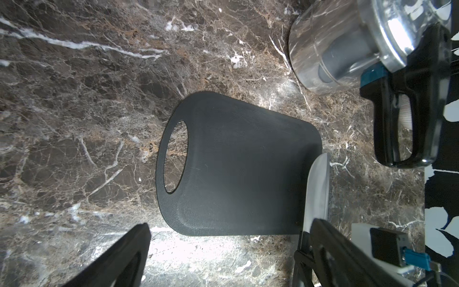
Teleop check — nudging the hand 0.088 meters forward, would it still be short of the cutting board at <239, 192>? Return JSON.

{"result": true}

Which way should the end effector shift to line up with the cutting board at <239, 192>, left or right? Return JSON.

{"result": "right"}

